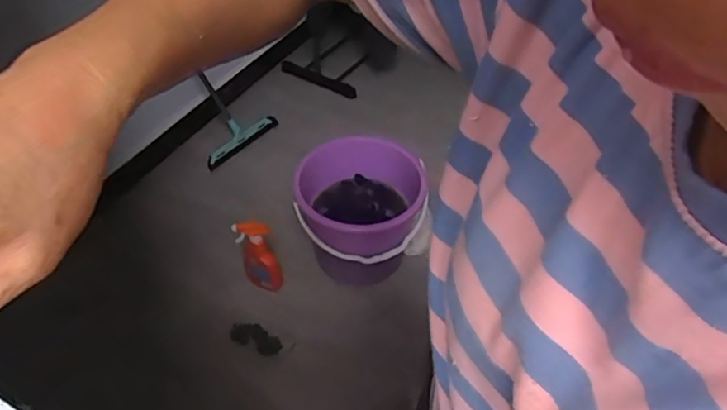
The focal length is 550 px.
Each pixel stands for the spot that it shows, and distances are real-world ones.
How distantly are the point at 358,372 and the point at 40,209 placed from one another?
124.8cm

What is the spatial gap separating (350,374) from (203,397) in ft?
1.148

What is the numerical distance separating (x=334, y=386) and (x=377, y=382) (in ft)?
0.347

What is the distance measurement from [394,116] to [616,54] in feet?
5.845

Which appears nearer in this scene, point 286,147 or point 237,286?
point 237,286

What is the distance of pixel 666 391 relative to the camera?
0.170 m

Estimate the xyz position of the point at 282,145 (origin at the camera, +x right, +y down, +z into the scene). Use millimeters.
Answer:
(-274, -202, 1839)

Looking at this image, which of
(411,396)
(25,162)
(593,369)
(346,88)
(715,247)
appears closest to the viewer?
(715,247)

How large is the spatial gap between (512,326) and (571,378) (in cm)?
3.1

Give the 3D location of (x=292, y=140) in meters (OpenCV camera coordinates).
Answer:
(-0.244, -0.221, 1.859)

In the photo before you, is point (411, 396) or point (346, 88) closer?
point (411, 396)

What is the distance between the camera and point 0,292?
0.180m

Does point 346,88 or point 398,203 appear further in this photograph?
point 346,88

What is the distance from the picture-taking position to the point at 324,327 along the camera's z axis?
4.595 feet

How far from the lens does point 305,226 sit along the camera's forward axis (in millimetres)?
1286

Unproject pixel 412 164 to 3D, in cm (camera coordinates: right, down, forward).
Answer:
(12.8, -10.6, 141.6)

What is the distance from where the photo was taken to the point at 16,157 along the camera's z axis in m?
0.174

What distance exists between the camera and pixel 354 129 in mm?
2003

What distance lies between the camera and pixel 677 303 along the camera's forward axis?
16.3 centimetres

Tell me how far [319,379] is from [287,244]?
43.3 cm

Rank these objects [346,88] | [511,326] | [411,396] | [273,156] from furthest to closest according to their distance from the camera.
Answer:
[346,88] > [273,156] > [411,396] > [511,326]

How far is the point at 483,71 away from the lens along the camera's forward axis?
9.68 inches

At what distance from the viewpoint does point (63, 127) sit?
0.186m
